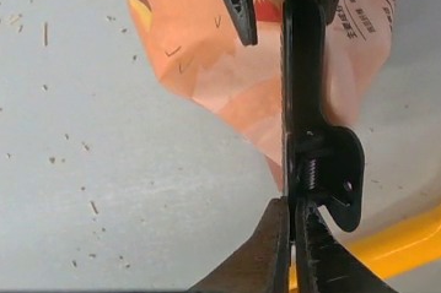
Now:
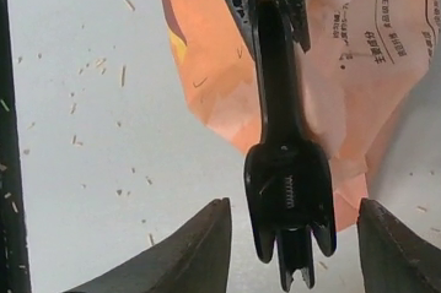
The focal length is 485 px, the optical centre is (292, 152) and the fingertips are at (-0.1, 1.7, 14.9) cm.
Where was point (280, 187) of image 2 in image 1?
[306, 169]
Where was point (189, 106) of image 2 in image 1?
[162, 76]
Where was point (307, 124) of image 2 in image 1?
[332, 111]
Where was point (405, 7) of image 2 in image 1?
out of view
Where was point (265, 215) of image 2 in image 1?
[297, 194]
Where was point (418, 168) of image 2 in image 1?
[361, 125]
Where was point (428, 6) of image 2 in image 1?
out of view
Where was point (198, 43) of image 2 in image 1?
[166, 10]
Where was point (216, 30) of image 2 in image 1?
out of view
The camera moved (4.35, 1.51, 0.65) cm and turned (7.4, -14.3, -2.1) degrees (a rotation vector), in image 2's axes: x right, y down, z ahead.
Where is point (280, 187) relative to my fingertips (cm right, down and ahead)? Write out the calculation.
In image 1: (306, 169)
Lens distortion: small
With the camera's turn undone = (306, 169) rotated by (-7.4, 14.3, 2.1) degrees = (430, 237)
Shift in x = 430 - 280 = 150 px
Pixels from centre = 430 - 292 = 138 px
Depth = (focal length * move right - pixels from centre * move ahead) / shift = (485 * 4.35 - 138 * 0.65) / 150 = (2109.75 - 89.7) / 150 = 2020.05 / 150 = 13.5 cm
Right of the camera = (x - centre x) * depth / focal length = (280 - 292) * 13.5 / 485 = -0.3 cm
Down from the camera = (y - centre y) * depth / focal length = (187 - 152) * 13.5 / 485 = 1.0 cm
From the fingertips = (right, down, depth) - fingertips = (-0.3, 1.0, 13.5) - (-0.1, 1.7, 14.9) = (-0.2, -0.7, -1.4) cm
Would closing now pinch that exact spot? maybe
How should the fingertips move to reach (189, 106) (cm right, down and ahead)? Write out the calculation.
In image 1: (162, 76)
Lens distortion: small
With the camera's turn undone = (162, 76) rotated by (-7.4, 14.3, 2.1) degrees = (289, 139)
Shift in x = 289 - 189 = 100 px
Pixels from centre = 289 - 292 = -3 px
Depth = (focal length * move right - pixels from centre * move ahead) / shift = (485 * 4.35 - (-3) * 0.65) / 100 = (2109.75 - (-1.95)) / 100 = 2111.7 / 100 = 21.1 cm
Right of the camera = (x - centre x) * depth / focal length = (189 - 292) * 21.1 / 485 = -4.5 cm
Down from the camera = (y - centre y) * depth / focal length = (106 - 152) * 21.1 / 485 = -2.0 cm
From the fingertips = (right, down, depth) - fingertips = (-4.5, -2.0, 21.1) - (-0.1, 1.7, 14.9) = (-4.4, -3.7, 6.2) cm
Would closing now pinch that exact spot? no
